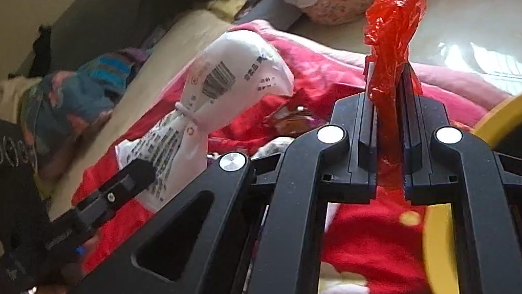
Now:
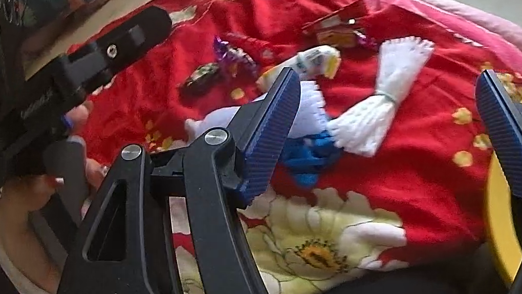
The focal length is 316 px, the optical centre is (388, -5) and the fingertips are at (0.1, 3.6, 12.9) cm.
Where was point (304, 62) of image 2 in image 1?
[264, 156]
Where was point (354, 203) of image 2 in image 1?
[324, 270]
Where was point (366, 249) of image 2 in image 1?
out of view
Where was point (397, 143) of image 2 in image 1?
[350, 214]
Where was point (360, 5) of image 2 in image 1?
[304, 91]
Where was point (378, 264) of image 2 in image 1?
out of view
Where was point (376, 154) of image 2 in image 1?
[333, 227]
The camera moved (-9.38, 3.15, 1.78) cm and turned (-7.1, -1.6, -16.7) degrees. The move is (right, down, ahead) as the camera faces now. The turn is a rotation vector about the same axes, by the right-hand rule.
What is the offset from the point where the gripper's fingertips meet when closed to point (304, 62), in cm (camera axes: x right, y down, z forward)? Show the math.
Same point in image 1: (264, 156)
Lens distortion: too large to triangulate
Depth ≈ 33.6 cm
Right of the camera ≈ -9.3 cm
Down from the camera ≈ 7.4 cm
From the fingertips = (right, down, depth) - fingertips = (-9.3, 7.4, 33.6) - (0.1, 3.6, 12.9) = (-9.4, 3.8, 20.7) cm
Would the fingertips close on that exact spot? no
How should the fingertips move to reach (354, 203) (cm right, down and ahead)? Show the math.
Same point in image 1: (324, 270)
Lens distortion: too large to triangulate
Depth ≈ 22.1 cm
Right of the camera ≈ -2.8 cm
Down from the camera ≈ 17.5 cm
From the fingertips = (right, down, depth) - fingertips = (-2.8, 17.5, 22.1) - (0.1, 3.6, 12.9) = (-2.9, 13.9, 9.2) cm
Would the fingertips close on that exact spot? no
